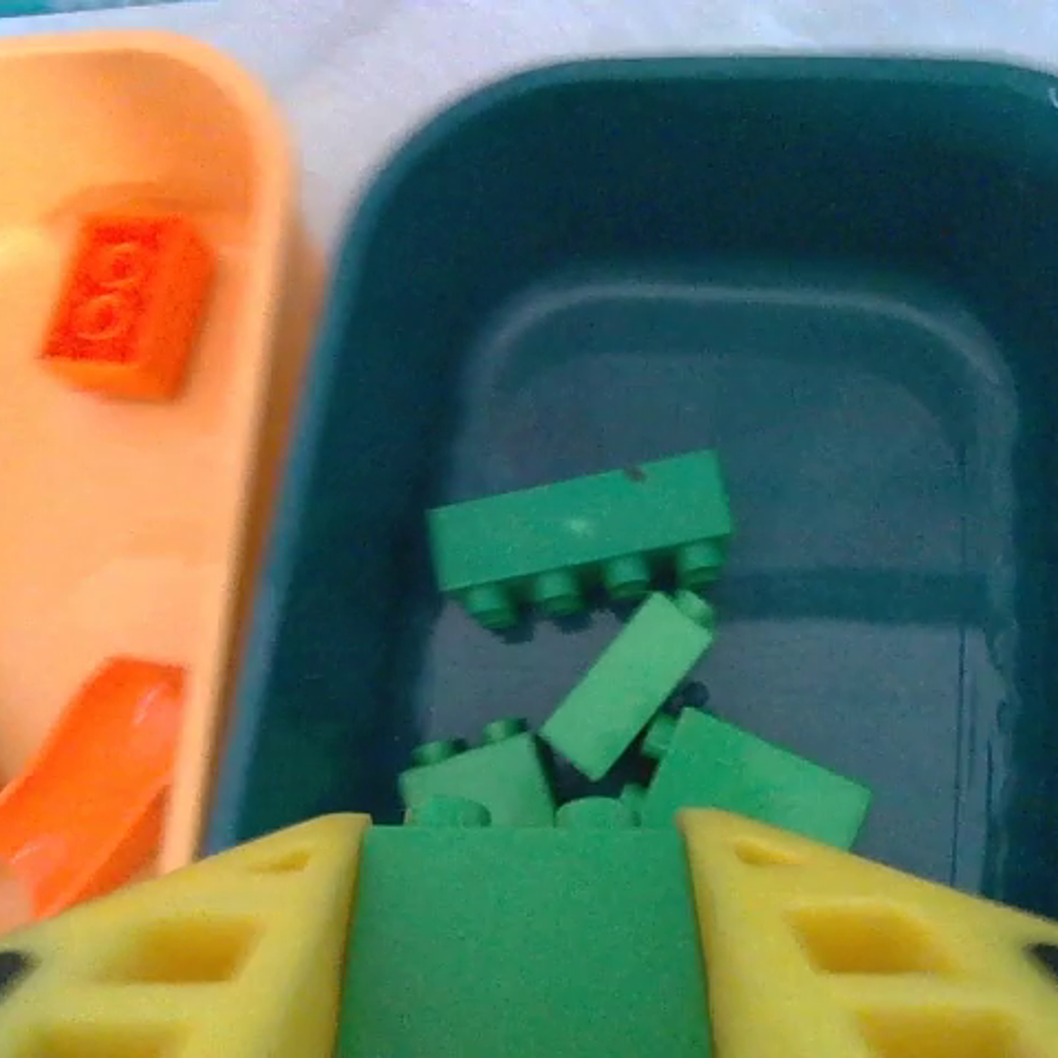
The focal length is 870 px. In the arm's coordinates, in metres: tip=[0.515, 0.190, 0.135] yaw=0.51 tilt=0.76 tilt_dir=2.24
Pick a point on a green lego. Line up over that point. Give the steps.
Green lego: pixel (519, 893)
Spot straight below the gripper: (521, 858)
Offset right in the picture ≈ 0.002 m
Offset up in the picture ≈ -0.002 m
Picture right, in the arm's axes = (cos(yaw), sin(yaw)) = (cos(0.51), sin(0.51)) = (0.873, 0.488)
Picture up, in the arm's axes = (-sin(yaw), cos(yaw)) = (-0.488, 0.873)
Move = offset right * picture right + offset up * picture up = 0.002 * (0.873, 0.488) + (-0.002) * (-0.488, 0.873) = (0.003, -0.001) m
Goal = tip + move = (0.515, 0.190) + (0.003, -0.001) = (0.518, 0.189) m
Length of the move = sqrt(0.003^2 + (-0.001)^2) = 0.003 m
Lined up before the move (within 0.02 m)? 0.003 < 0.02, so yes
